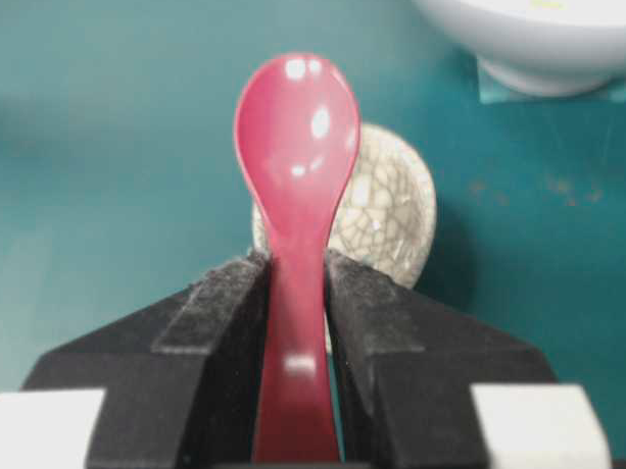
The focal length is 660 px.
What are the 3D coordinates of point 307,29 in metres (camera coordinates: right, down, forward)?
(-0.002, -0.100, 0.325)

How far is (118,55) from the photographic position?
325mm

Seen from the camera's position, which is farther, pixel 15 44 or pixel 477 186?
pixel 15 44

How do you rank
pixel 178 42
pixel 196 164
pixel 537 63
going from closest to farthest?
1. pixel 537 63
2. pixel 196 164
3. pixel 178 42

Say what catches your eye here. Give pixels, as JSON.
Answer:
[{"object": "soup spoon", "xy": [294, 188]}]

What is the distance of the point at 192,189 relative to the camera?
0.27m

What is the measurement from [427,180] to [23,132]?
186 millimetres

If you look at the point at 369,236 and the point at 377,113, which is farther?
the point at 377,113

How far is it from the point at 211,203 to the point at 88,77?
10.4 centimetres

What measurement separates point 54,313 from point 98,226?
40mm

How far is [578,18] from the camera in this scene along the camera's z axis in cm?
20.6

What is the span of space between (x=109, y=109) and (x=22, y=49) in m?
0.07

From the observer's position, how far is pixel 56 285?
0.25 m

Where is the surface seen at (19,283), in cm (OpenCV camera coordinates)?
(-11.1, 1.9, 25.1)

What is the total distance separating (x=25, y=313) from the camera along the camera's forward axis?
24.3 cm

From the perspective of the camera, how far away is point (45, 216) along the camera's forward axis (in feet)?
0.88

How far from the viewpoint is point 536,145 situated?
270mm

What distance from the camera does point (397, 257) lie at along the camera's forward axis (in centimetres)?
22.5
